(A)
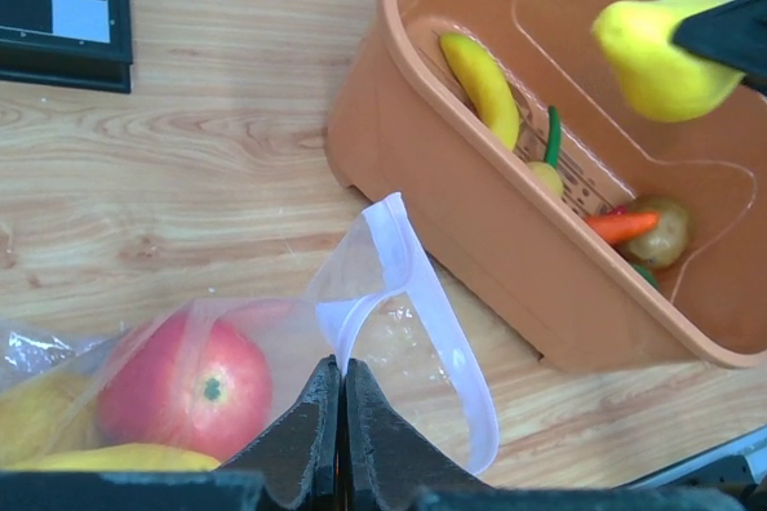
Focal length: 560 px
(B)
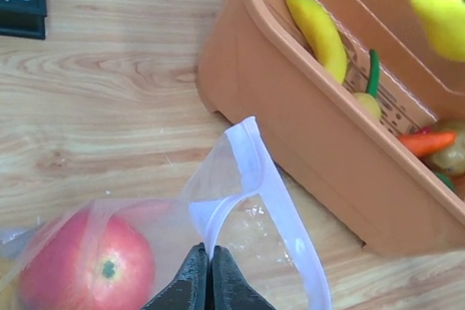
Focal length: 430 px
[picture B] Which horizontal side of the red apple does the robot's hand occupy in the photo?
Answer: right
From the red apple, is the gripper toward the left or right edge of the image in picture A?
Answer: right
